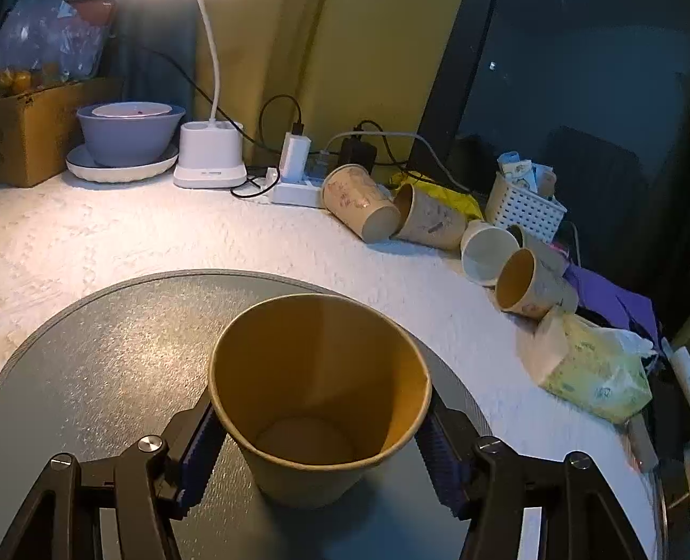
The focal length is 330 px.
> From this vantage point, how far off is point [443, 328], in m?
About 0.28 meters.
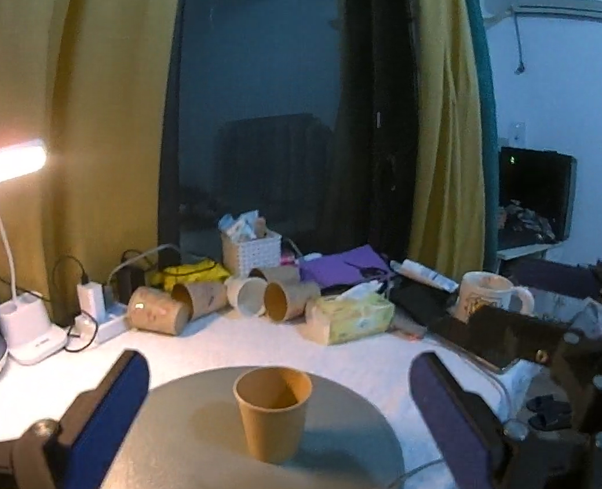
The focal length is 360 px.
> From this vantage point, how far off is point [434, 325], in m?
About 0.56 meters.
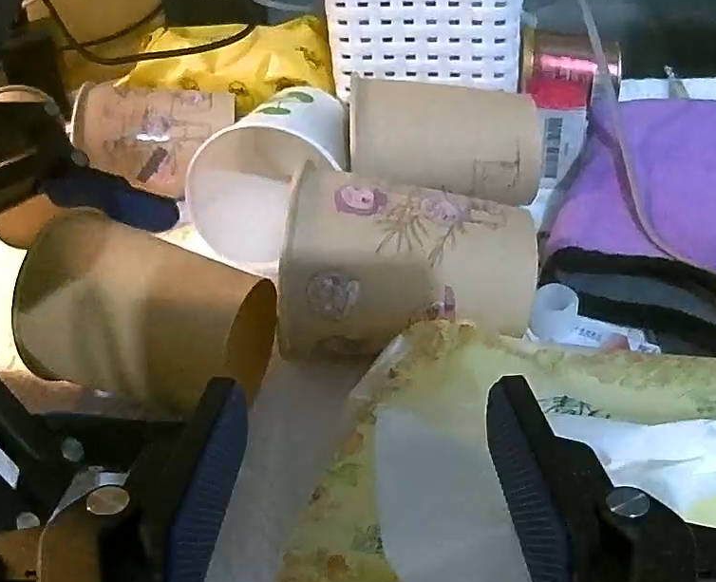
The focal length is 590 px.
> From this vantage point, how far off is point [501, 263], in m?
About 0.19 meters.
